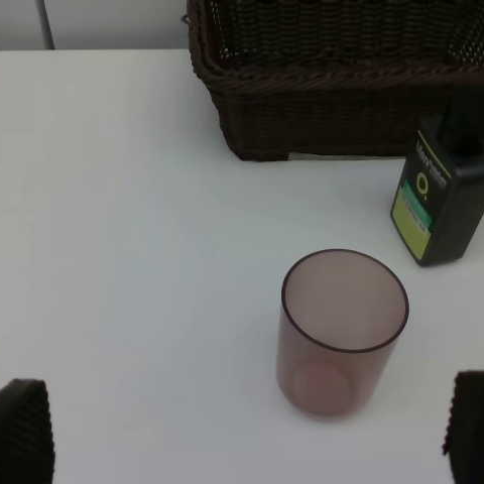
gap fingertips the dark bottle at pixel (444, 197) ... 32.0 centimetres
the purplish cup at pixel (344, 331) ahead of fingertips along the gripper's axis ... 23.9 centimetres
sideways move to the purplish cup at pixel (344, 331) ... 7.0 centimetres to the right
